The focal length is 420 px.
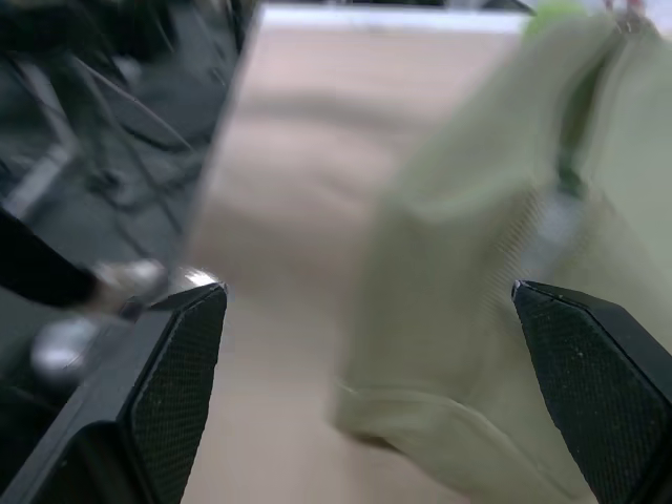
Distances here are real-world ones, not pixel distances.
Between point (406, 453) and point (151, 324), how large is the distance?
162 millimetres

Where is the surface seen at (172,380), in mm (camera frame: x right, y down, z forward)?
(-27, 22, 69)

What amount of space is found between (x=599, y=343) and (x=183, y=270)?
0.857 ft

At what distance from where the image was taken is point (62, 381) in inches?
14.74

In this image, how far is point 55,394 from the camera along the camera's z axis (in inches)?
14.66

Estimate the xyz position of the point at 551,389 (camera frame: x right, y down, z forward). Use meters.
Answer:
(0.046, 0.029, 0.087)

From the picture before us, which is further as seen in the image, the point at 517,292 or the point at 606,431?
the point at 517,292

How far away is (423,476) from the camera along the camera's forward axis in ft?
0.620

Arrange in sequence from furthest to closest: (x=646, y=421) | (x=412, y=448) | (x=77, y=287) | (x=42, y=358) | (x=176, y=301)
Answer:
(x=77, y=287) > (x=42, y=358) > (x=412, y=448) > (x=176, y=301) > (x=646, y=421)

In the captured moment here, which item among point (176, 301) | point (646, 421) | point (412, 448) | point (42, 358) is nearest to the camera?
point (646, 421)

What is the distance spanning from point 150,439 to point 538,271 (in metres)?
0.097

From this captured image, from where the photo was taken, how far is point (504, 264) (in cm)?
11.6

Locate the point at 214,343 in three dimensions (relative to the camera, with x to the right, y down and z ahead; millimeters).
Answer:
(-26, 21, 93)

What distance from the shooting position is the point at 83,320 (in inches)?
16.39

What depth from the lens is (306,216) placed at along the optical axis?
1.073ft

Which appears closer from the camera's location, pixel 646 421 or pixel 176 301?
pixel 646 421

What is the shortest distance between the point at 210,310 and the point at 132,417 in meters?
0.035

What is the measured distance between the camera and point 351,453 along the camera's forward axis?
20.0cm

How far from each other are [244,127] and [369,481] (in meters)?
0.345

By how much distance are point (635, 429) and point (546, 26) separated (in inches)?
5.09

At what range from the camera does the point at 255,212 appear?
33.0 cm

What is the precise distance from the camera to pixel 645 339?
0.227 ft

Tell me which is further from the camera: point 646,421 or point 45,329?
point 45,329
